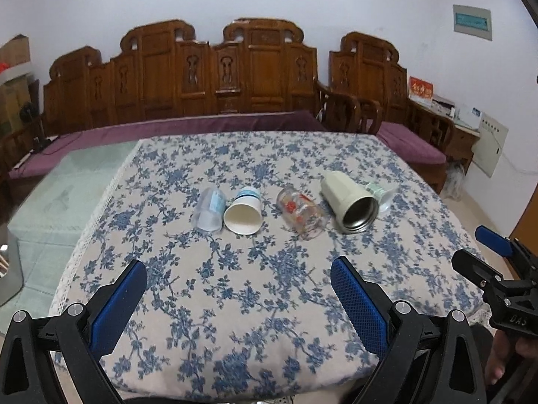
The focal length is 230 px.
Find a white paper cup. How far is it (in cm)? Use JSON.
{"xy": [242, 217], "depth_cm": 42.4}
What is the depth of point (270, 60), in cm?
128.5
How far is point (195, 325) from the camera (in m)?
0.291
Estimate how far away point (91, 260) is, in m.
0.371
